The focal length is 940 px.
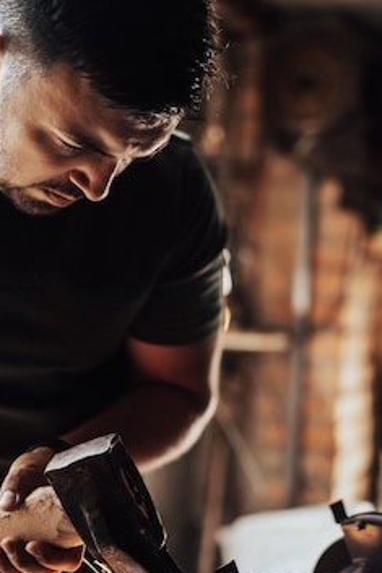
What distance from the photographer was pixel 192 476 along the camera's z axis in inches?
163

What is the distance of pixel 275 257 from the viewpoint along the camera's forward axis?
4419 millimetres

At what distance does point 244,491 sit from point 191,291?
10.0 feet

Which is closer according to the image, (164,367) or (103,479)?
(103,479)

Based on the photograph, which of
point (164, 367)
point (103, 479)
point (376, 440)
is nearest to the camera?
point (103, 479)

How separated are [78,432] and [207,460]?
281 cm

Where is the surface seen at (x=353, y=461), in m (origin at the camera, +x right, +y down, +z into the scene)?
(0.80, 0.87, 4.64)

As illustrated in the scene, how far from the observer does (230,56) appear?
4.37 metres

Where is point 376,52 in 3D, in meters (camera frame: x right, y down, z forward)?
(0.89, -1.12, 4.64)

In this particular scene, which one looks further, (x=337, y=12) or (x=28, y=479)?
(x=337, y=12)

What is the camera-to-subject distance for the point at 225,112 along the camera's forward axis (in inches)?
171

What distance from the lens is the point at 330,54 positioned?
4.33m

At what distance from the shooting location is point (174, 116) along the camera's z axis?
1.21m

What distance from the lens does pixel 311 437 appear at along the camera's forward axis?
4.36m

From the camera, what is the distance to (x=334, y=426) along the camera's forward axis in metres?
4.33

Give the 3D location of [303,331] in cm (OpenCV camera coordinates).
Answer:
(52, 21, 437)

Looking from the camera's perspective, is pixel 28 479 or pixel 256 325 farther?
pixel 256 325

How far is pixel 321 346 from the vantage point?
4380mm

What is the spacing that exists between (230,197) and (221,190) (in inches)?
2.5

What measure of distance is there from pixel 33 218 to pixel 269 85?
3.14 m

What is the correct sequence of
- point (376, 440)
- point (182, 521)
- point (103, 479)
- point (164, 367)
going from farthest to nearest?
point (376, 440)
point (182, 521)
point (164, 367)
point (103, 479)

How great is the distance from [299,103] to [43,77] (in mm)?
3308

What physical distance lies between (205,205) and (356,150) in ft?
10.1
